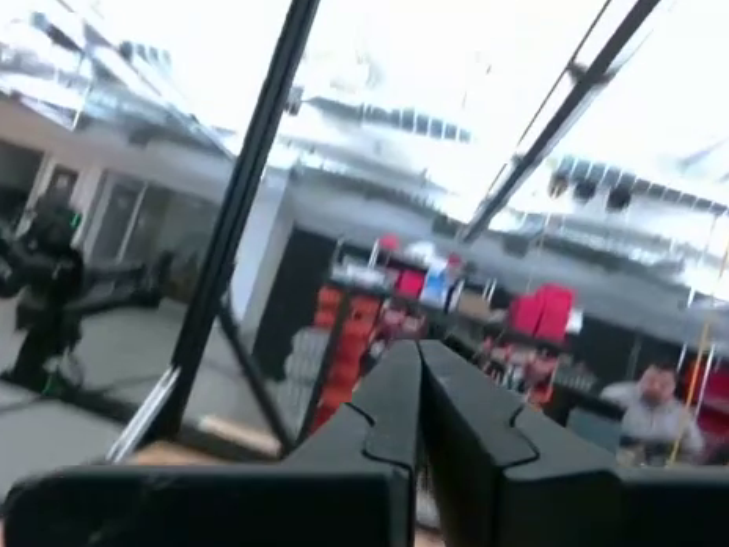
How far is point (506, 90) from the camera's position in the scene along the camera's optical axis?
3.318 metres

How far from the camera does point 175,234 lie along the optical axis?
481.3cm

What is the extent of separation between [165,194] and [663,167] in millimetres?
4240

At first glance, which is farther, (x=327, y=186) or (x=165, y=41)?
(x=327, y=186)

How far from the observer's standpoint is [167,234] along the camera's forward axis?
4790mm

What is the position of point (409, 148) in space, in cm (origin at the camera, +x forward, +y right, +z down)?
(413.7, 36.7, -102.3)

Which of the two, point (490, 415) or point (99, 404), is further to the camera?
point (99, 404)

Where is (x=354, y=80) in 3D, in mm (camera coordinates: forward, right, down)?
(3636, -73, -1388)

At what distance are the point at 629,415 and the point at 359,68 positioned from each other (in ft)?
8.942

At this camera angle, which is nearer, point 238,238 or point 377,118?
point 238,238

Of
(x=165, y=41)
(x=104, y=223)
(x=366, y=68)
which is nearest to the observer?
(x=366, y=68)

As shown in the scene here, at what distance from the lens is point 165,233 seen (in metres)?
4.786

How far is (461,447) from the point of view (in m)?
0.073

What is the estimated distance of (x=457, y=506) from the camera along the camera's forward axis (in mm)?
76

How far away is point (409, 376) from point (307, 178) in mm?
4803

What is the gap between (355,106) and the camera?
3.866 metres

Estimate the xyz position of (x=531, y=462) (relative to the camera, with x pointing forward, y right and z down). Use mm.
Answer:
(57, 19, 21)

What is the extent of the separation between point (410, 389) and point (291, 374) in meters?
2.975

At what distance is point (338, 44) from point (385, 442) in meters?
3.662

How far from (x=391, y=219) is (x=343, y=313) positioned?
2095 mm

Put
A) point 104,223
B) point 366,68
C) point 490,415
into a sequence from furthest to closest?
point 104,223, point 366,68, point 490,415

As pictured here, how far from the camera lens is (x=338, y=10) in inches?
122.71

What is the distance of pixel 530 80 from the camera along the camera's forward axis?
3191 millimetres
